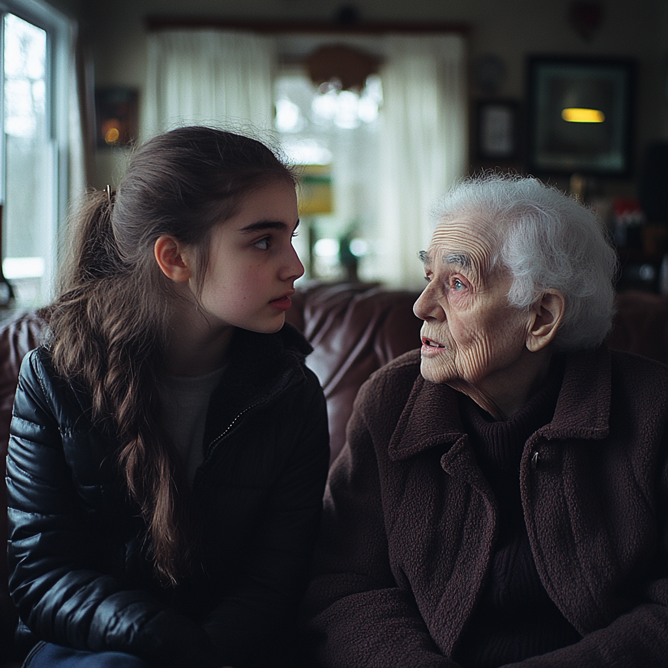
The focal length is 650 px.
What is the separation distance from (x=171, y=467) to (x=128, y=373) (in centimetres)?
18

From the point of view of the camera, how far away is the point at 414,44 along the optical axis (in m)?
5.17

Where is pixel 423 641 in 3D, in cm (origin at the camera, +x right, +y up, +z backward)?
(15, -51, -108)

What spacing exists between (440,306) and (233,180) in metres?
0.42

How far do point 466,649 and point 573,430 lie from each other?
41 cm

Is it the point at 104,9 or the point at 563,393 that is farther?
the point at 104,9

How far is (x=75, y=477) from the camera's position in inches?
43.5

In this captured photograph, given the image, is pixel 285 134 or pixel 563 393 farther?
pixel 285 134

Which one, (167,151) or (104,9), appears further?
(104,9)

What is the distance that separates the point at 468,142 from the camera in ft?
17.7

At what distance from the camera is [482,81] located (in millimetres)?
5316

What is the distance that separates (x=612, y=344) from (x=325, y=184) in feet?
11.6

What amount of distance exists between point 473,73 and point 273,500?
4957 millimetres

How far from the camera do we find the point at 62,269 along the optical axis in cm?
122

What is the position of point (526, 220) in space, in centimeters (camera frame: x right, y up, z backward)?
(33, 20, -112)

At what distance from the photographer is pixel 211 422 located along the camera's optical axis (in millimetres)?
1158

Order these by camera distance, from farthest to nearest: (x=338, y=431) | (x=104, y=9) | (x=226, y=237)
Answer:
(x=104, y=9)
(x=338, y=431)
(x=226, y=237)

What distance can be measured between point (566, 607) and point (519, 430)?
0.95 ft

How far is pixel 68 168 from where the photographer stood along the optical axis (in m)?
4.59

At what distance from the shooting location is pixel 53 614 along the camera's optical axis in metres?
1.00

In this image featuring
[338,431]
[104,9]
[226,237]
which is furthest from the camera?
[104,9]

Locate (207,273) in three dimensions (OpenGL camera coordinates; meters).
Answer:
(-0.21, 0.10, -1.08)

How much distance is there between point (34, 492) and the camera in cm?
107
